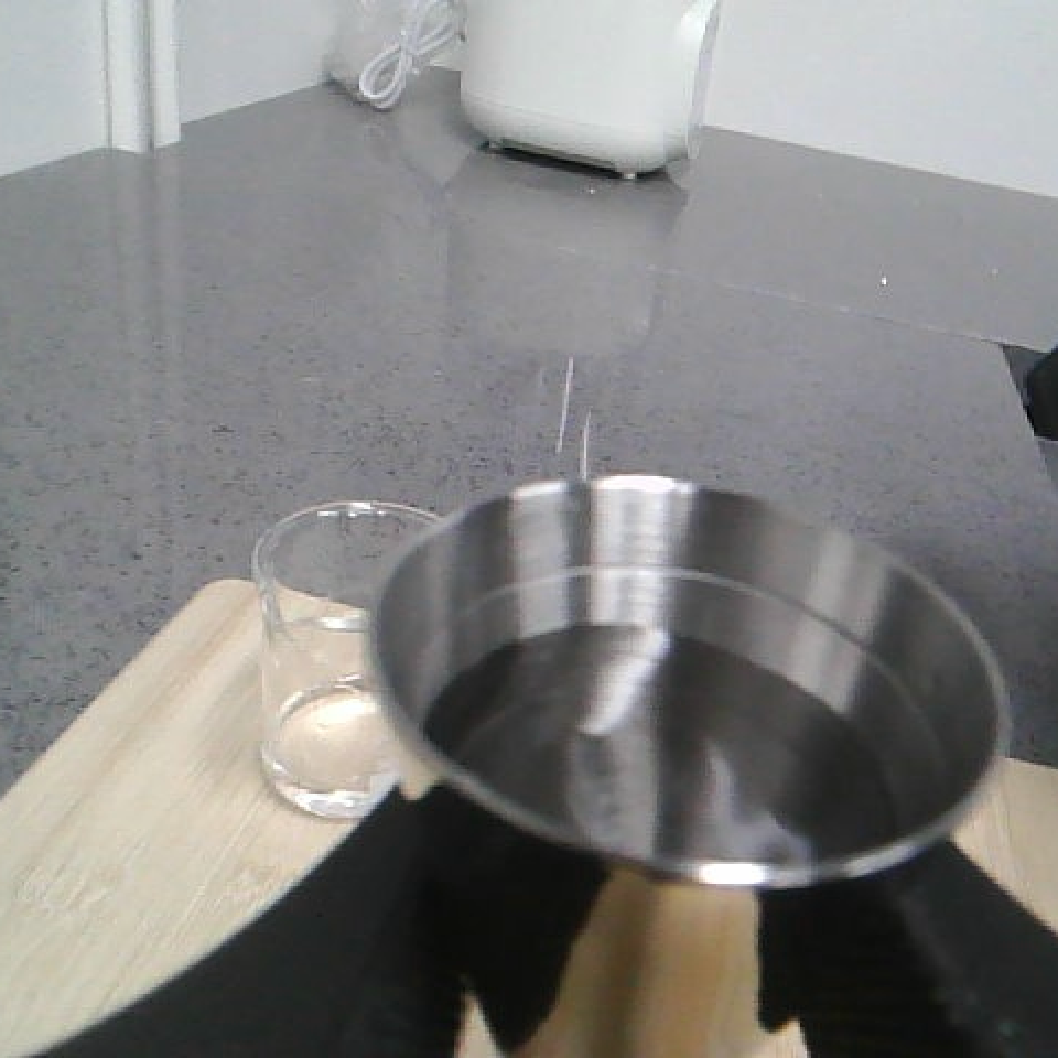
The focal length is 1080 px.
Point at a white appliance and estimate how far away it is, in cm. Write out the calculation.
Location: (594, 82)
Edges: (461, 88), (706, 88)
Size in the image = 706 - 461 = 245 px
Physical size ≈ 20.6 cm
Distance from the camera = focal length · physical size / size in the image = 1080 · 20.6 / 245 = 90.8 cm
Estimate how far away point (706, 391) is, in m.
0.56
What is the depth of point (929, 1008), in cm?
7.6
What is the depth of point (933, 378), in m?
0.64
